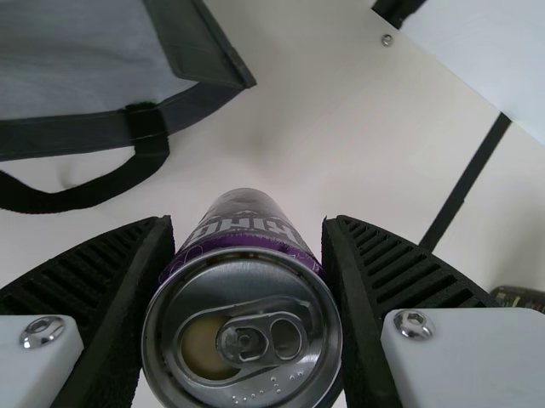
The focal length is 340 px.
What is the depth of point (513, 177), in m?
0.392
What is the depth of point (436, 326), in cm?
6.3
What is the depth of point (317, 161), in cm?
36.0
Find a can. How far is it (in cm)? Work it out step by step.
Position in the image: (241, 331)
Edges: (153, 298), (332, 298)
Apparent size = 332 - 153 = 179 px
Actual size ≈ 4.7 cm
Distance from the camera = focal length × actual size / apparent size = 340 × 4.7 / 179 = 8.9 cm
